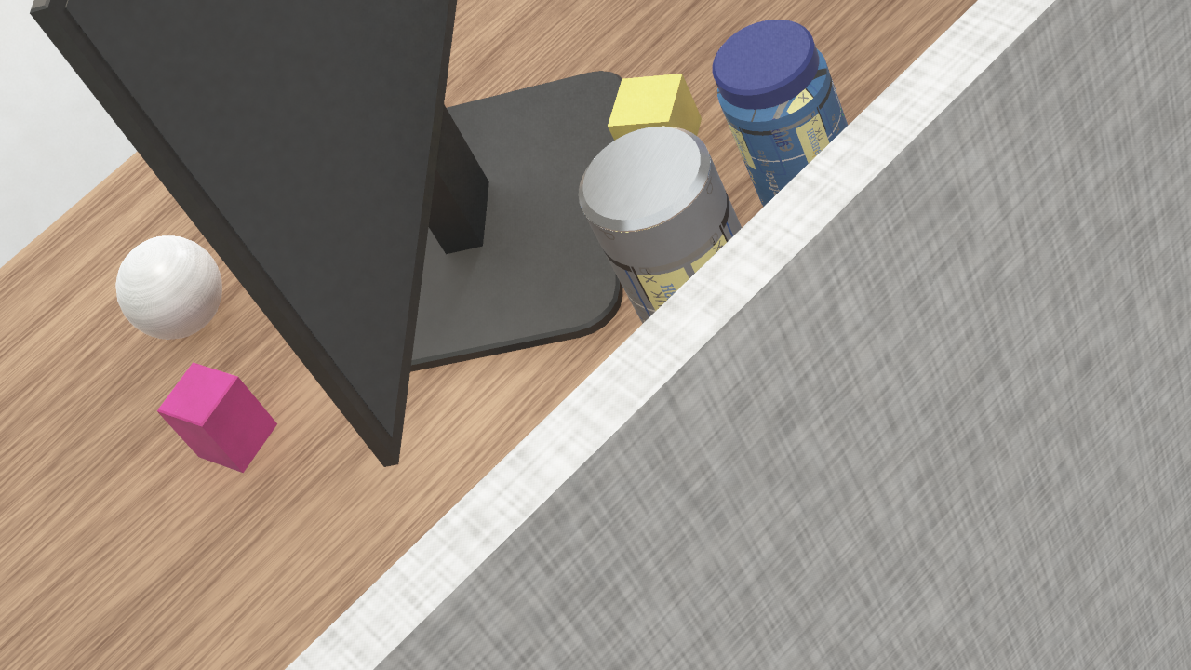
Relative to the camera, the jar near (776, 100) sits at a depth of 95.4 centimeters.
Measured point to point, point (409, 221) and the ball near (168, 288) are 22.2 centimeters apart.
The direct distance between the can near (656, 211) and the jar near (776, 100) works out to 9.6 centimeters.
